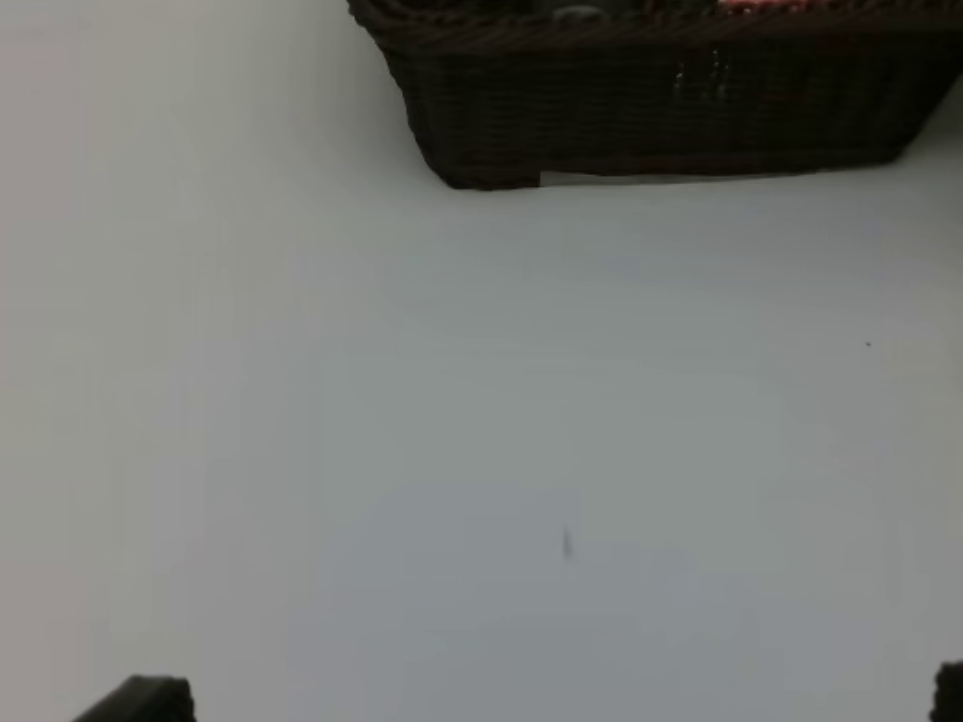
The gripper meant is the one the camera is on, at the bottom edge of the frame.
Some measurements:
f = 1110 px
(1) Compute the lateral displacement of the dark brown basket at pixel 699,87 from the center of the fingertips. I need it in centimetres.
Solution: 7.3 centimetres to the right
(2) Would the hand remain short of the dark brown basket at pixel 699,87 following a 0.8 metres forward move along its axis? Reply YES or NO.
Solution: NO
